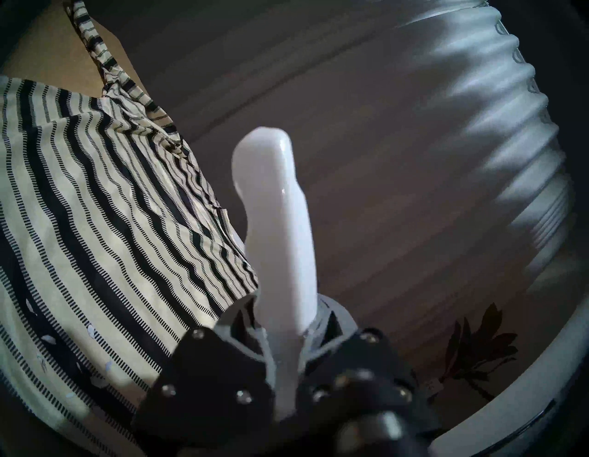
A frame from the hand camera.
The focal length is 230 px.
Of the white roller handle near x=277, y=222 and point x=383, y=205, which has the smaller depth? Reply in plain English.
Depth-wise, of the white roller handle near x=277, y=222 and point x=383, y=205, the nearer is the white roller handle near x=277, y=222.
Of point x=321, y=111 and point x=221, y=350, which has the smaller depth? Reply in plain English.
Depth-wise, of point x=321, y=111 and point x=221, y=350, the nearer is point x=221, y=350.
Of point x=398, y=324 and point x=377, y=354, which has the smaller depth? Reply in plain English.
Depth-wise, of point x=398, y=324 and point x=377, y=354, the nearer is point x=377, y=354.
Of point x=251, y=166 and point x=248, y=278, which has the smaller depth? Reply in plain English.
Depth-wise, of point x=251, y=166 and point x=248, y=278, the nearer is point x=251, y=166.
Q: distance between point x=248, y=278 and the white roller handle near x=277, y=222? Reply in plain English.
The Euclidean distance from point x=248, y=278 to the white roller handle near x=277, y=222 measures 34.8 cm.
